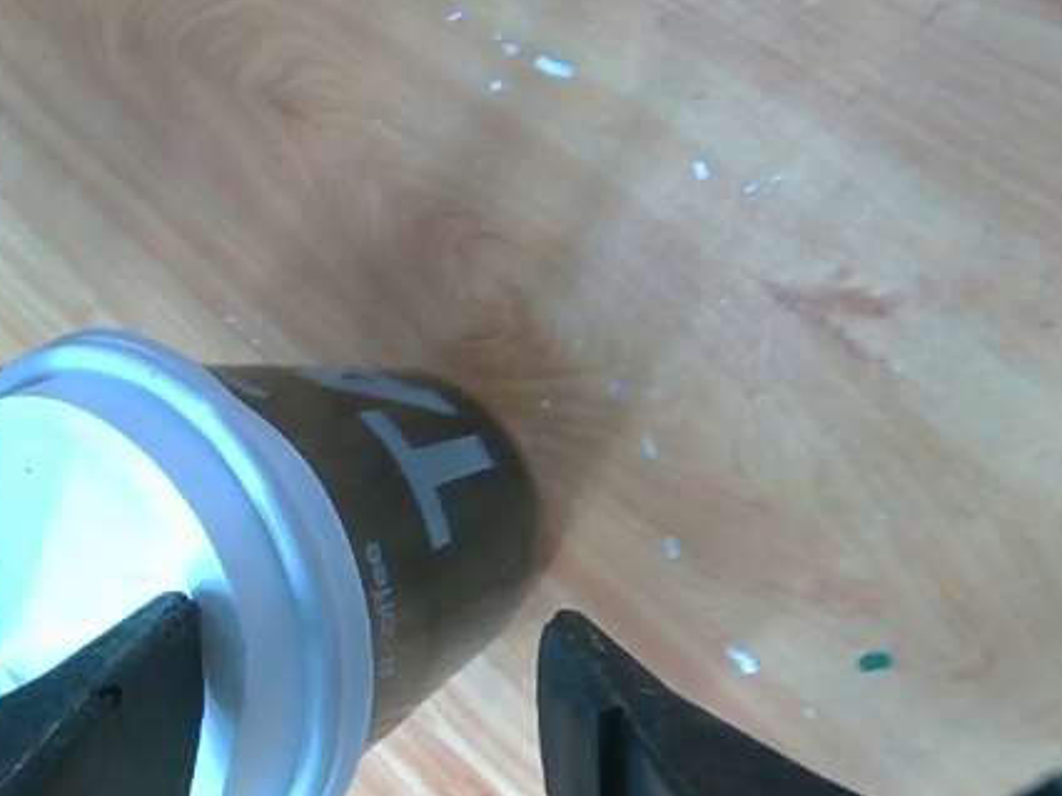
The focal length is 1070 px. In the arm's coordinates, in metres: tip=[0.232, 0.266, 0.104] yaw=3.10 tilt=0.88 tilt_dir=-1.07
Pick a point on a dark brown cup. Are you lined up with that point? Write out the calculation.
Dark brown cup: pixel (417, 462)
Where the gripper would land if lowered straight down: (376, 619)
Offset right in the image ≈ -0.019 m (as if seen from straight overhead; perspective puts the point's pixel right of the landing spot)
Offset up in the image ≈ 0.016 m
Image right, in the arm's axes = (cos(yaw), sin(yaw)) = (cos(3.10), sin(3.10)) = (-0.999, 0.042)
Image up, in the arm's axes = (-sin(yaw), cos(yaw)) = (-0.042, -0.999)
Move = offset right · image right + offset up · image up = -0.019 · (-0.999, 0.042) + 0.016 · (-0.042, -0.999) = (0.018, -0.017) m
Target = tip + move = (0.232, 0.266) + (0.018, -0.017) = (0.250, 0.249) m
Length of the move = √(0.018² + (-0.017)²) = 0.025 m
Lined up (within 0.02 m)? 0.025 ≥ 0.02, so no
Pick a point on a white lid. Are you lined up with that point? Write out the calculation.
White lid: pixel (115, 487)
Where the gripper would land if lowered straight down: (376, 619)
Offset right in the image ≈ -0.033 m
Offset up in the image ≈ 0.019 m
Image right, in the arm's axes = (cos(yaw), sin(yaw)) = (cos(3.10), sin(3.10)) = (-0.999, 0.042)
Image up, in the arm's axes = (-sin(yaw), cos(yaw)) = (-0.042, -0.999)
Move = offset right · image right + offset up · image up = -0.033 · (-0.999, 0.042) + 0.019 · (-0.042, -0.999) = (0.032, -0.020) m
Target = tip + move = (0.232, 0.266) + (0.032, -0.020) = (0.264, 0.246) m
Length of the move = √(0.032² + (-0.020)²) = 0.038 m
Lined up (within 0.02 m)? 0.038 ≥ 0.02, so no
